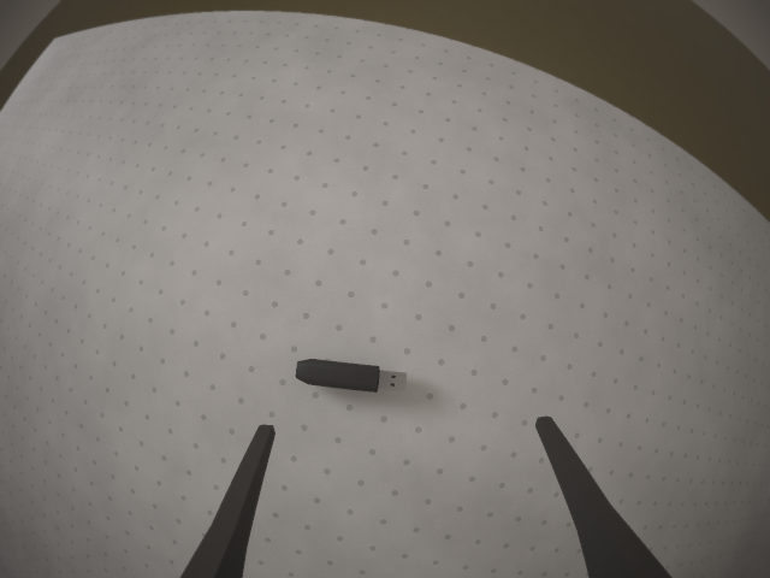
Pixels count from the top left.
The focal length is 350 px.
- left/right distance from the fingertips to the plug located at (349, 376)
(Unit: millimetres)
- 24 millimetres to the left.
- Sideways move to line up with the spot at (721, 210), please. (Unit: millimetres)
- 275 millimetres to the right.
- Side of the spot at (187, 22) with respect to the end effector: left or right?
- I'd say left.
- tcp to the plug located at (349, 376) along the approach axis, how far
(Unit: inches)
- Something like 1.1 inches.
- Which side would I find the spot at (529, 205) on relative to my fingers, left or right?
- Right, that's it.
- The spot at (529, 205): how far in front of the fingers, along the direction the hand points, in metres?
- That'd be 0.090 metres.
